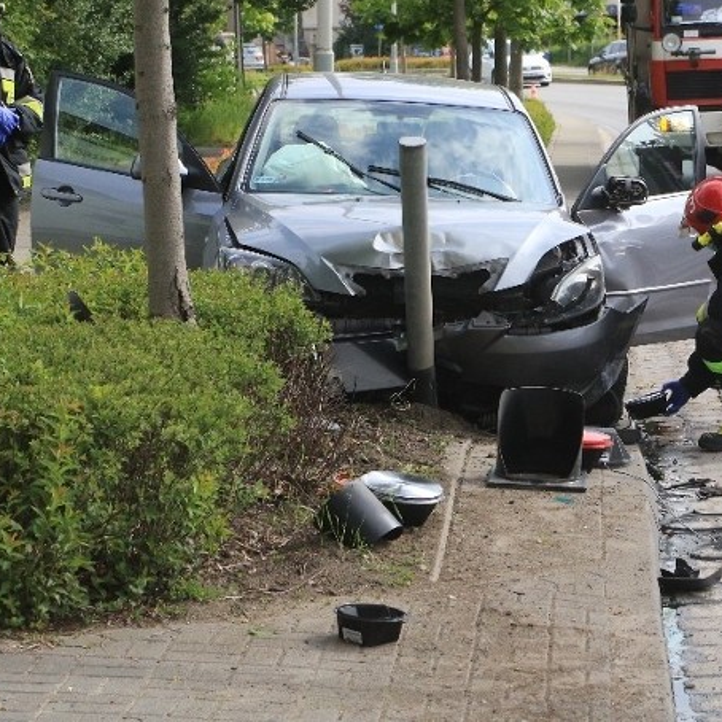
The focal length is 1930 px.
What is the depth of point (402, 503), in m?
6.465
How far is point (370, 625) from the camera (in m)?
5.199
